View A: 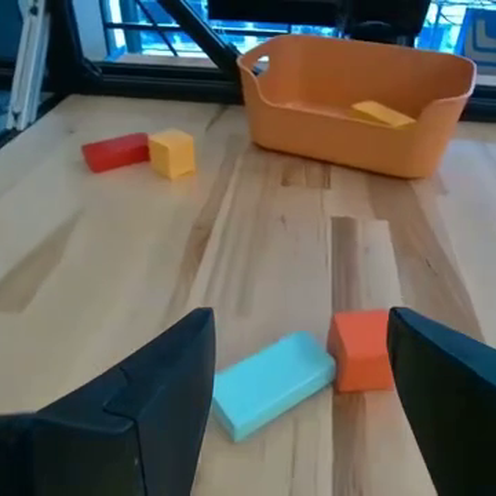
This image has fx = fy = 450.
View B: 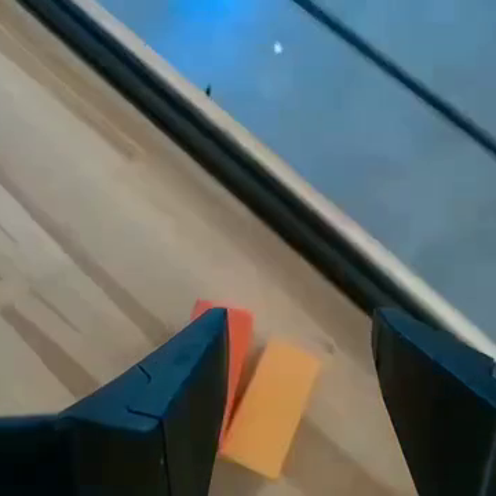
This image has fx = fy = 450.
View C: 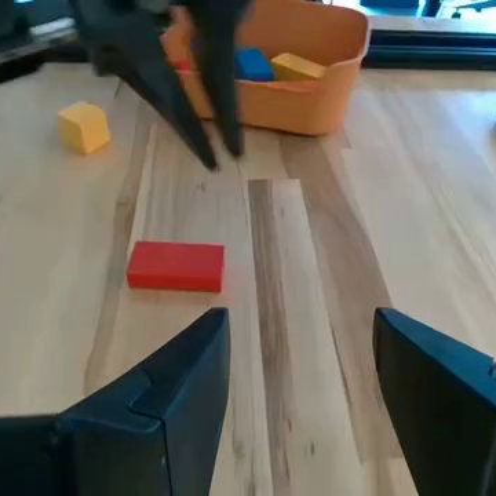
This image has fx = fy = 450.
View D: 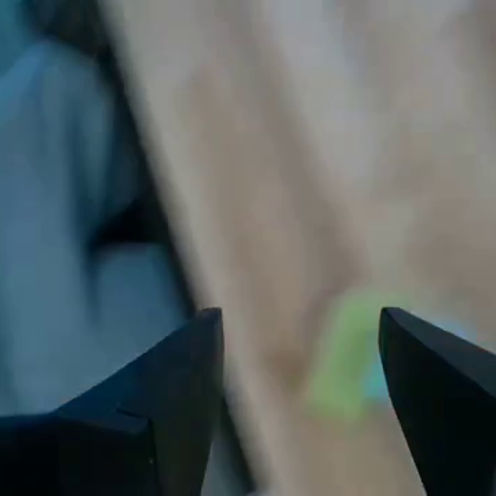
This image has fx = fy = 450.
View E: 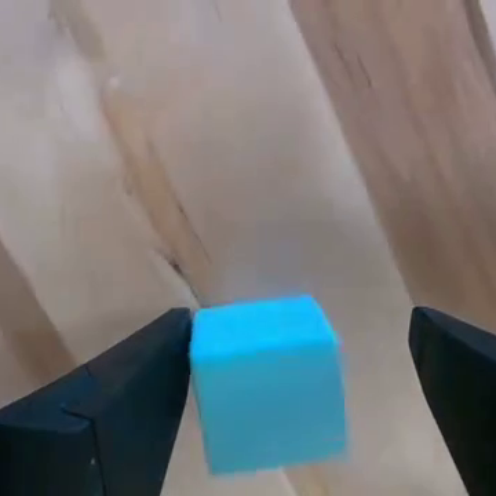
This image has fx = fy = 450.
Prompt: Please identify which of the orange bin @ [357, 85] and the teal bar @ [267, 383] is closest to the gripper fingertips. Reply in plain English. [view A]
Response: Should be the teal bar.

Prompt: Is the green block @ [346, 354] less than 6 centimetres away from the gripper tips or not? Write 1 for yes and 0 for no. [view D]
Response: 0

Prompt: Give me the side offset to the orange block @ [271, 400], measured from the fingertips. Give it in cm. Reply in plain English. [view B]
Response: Around 0.8 centimetres to the left.

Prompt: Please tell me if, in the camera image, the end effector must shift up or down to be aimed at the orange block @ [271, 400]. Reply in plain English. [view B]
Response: It has to go down to point at the orange block @ [271, 400].

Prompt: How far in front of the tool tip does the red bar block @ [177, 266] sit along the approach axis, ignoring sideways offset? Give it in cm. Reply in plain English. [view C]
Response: About 17.1 centimetres.

